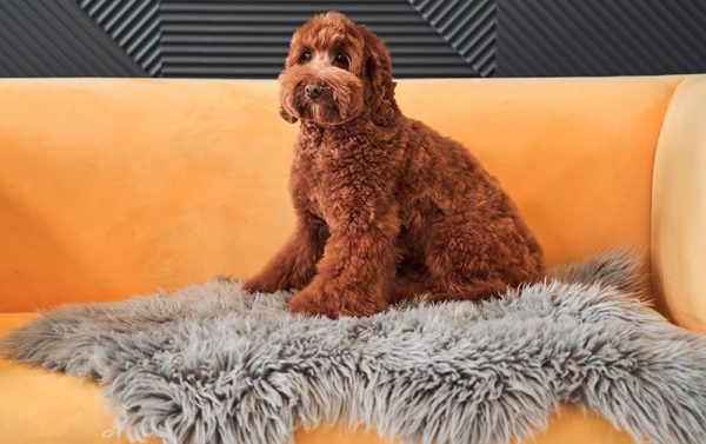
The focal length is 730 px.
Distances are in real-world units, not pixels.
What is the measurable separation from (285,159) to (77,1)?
41.3 inches

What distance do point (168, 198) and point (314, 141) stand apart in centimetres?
55

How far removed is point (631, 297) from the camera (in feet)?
5.98

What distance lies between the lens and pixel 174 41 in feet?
8.52

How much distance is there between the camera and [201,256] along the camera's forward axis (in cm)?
213

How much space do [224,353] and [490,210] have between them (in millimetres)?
792

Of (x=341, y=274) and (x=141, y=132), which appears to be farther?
(x=141, y=132)

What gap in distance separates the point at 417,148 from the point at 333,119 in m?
0.26

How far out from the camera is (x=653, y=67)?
2.63 metres

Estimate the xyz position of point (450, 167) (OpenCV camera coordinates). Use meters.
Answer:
(0.24, -0.14, 1.84)

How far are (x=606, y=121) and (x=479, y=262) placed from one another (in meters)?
0.65

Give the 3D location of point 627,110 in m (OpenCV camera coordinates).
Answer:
(0.79, -0.32, 2.12)

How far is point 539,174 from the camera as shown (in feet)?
6.97

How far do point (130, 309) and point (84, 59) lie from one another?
4.04 feet

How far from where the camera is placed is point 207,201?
2.12 meters

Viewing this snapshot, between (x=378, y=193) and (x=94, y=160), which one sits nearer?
(x=378, y=193)

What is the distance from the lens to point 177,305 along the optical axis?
68.6 inches

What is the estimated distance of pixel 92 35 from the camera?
258 centimetres

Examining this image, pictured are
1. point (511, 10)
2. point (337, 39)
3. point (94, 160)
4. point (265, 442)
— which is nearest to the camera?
point (265, 442)

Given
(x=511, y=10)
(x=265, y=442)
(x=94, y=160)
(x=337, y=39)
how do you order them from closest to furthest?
(x=265, y=442)
(x=337, y=39)
(x=94, y=160)
(x=511, y=10)

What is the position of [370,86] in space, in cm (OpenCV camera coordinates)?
(4, -32, 172)

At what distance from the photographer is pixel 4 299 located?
6.80 ft

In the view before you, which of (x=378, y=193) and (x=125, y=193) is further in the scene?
(x=125, y=193)
